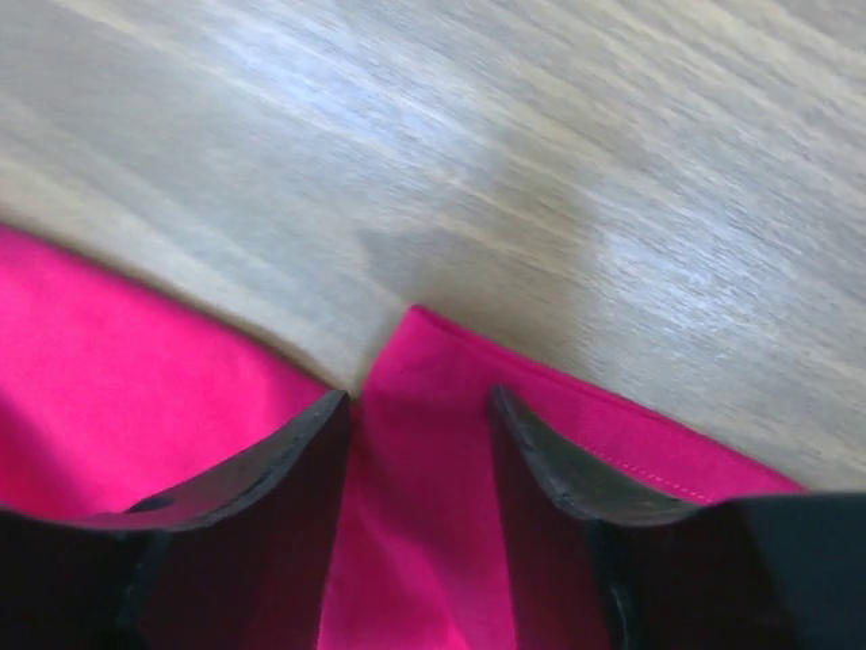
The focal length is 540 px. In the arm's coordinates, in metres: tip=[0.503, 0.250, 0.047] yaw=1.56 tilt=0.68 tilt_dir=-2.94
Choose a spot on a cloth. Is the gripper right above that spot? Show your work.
Cloth: pixel (130, 392)
Where the gripper would land: (417, 398)
Offset right in the picture ≈ -0.094 m
Offset up in the picture ≈ -0.004 m
Picture right, in the arm's axes = (cos(yaw), sin(yaw)) = (cos(1.56), sin(1.56)) = (0.011, 1.000)
Picture up, in the arm's axes = (-sin(yaw), cos(yaw)) = (-1.000, 0.011)
Move = offset right × picture right + offset up × picture up = -0.094 × (0.011, 1.000) + (-0.004) × (-1.000, 0.011) = (0.003, -0.094) m
New position = tip + move = (0.503, 0.250) + (0.003, -0.094) = (0.506, 0.156) m
Distance to move = √(0.003² + (-0.094)²) = 0.094 m
Lined up (within 0.02 m)? 0.094 ≥ 0.02, so no
